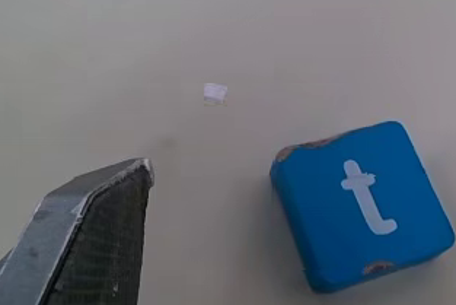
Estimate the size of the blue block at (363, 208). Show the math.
Physical size: about 3.0 cm
Opposite edges: (337, 135), (387, 272)
Size in the image = sqrt((387 - 337)^2 + (272 - 135)^2) = 146 px
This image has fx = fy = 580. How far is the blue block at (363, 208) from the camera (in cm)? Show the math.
Distance from the camera = focal length * physical size / size in the image = 580 * 3.0 / 146 = 11.9 cm
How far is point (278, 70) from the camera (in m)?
0.144
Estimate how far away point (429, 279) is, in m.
0.117
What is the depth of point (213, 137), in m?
0.132
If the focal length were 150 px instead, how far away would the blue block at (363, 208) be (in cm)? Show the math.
Distance from the camera = focal length * physical size / size in the image = 150 * 3.0 / 146 = 3.1 cm
